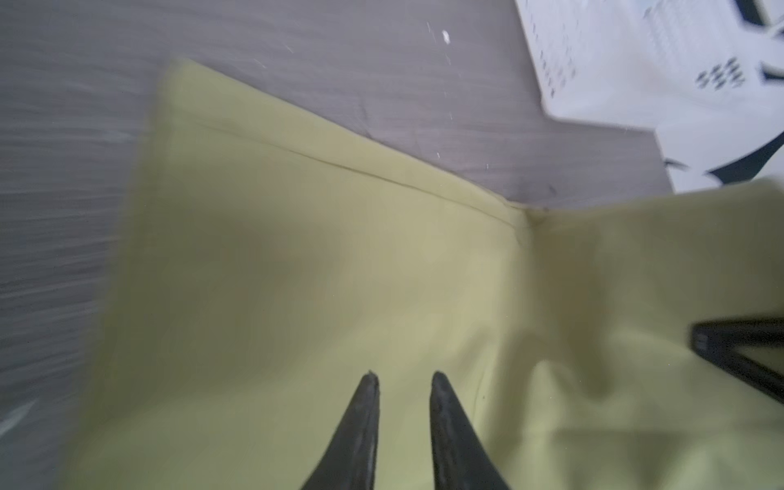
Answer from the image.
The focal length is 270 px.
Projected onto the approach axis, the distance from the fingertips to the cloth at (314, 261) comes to 7.8 cm.
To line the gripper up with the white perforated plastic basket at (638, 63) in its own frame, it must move 10.3 cm up.
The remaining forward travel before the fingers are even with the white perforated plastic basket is 18.0 cm.
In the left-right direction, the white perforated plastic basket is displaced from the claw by 18.5 cm right.
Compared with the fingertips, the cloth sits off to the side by 4.9 cm left.
